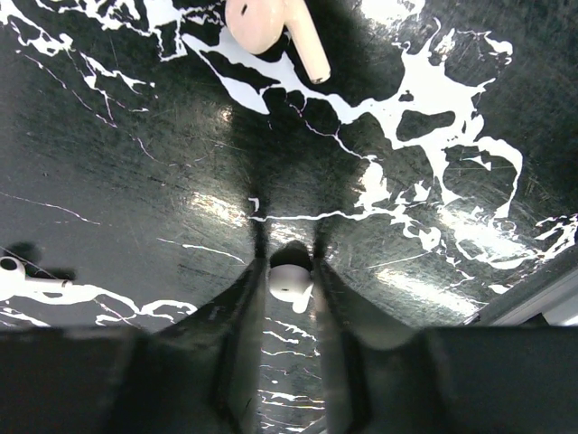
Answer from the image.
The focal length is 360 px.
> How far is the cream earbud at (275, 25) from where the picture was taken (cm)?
8.4
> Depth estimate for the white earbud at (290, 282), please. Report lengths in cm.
14.5
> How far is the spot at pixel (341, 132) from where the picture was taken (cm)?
11.2
